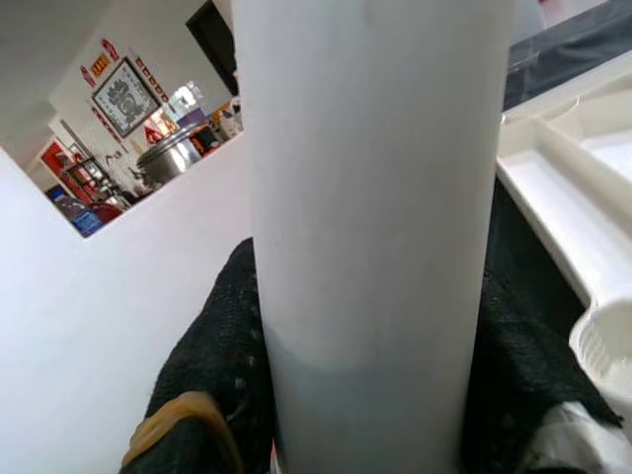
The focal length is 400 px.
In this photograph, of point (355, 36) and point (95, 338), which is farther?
point (95, 338)

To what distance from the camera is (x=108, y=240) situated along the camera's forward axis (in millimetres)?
907

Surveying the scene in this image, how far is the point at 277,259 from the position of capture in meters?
0.055

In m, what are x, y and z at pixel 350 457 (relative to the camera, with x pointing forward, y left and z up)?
(0.060, -0.005, -0.034)

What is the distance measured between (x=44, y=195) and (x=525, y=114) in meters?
0.884

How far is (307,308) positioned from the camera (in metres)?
0.054

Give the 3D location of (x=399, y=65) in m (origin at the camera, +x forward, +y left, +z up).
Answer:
(0.052, -0.010, 0.022)

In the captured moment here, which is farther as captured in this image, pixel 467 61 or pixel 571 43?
pixel 571 43

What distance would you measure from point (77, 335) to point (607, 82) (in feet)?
3.179

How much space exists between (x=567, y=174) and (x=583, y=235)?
0.275 ft

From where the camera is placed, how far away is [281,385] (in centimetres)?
6.1

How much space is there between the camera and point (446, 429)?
0.060 metres

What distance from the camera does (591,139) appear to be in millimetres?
327

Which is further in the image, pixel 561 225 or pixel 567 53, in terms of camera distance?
pixel 567 53

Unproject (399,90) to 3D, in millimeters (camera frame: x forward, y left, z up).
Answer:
(53, -11, 19)

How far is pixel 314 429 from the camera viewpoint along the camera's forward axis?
6.0 centimetres

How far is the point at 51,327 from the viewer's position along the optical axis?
2.656 ft

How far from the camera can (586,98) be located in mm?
356

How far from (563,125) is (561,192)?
131mm

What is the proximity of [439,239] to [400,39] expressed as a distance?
26mm

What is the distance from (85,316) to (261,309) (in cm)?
94.7

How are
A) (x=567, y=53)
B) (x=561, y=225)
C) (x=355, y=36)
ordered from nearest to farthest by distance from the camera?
(x=355, y=36) < (x=561, y=225) < (x=567, y=53)

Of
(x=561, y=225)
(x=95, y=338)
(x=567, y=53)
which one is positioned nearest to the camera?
(x=561, y=225)
